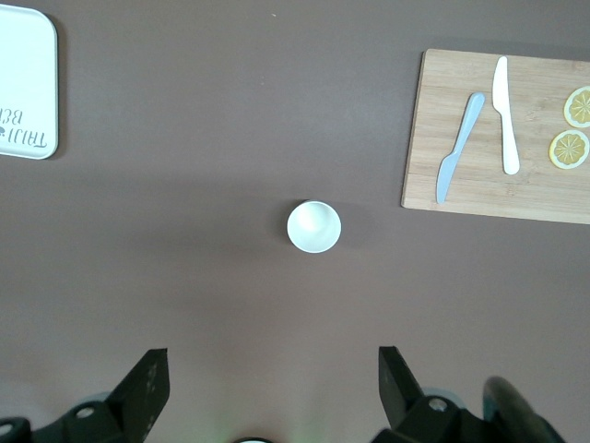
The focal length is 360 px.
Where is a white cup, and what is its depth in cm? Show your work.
Position in the image: (314, 226)
Endpoints: (295, 245), (332, 208)
Span in pixels = √((332 - 295)² + (245 - 208)²) = 52 px
True span ≈ 7.9 cm
Distance = focal length · true span / span in pixels = 360 · 7.9 / 52 = 54.7 cm
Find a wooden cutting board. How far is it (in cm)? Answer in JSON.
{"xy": [544, 191], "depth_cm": 56.0}
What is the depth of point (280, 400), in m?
0.665
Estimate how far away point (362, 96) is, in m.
0.548
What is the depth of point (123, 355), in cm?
65.2
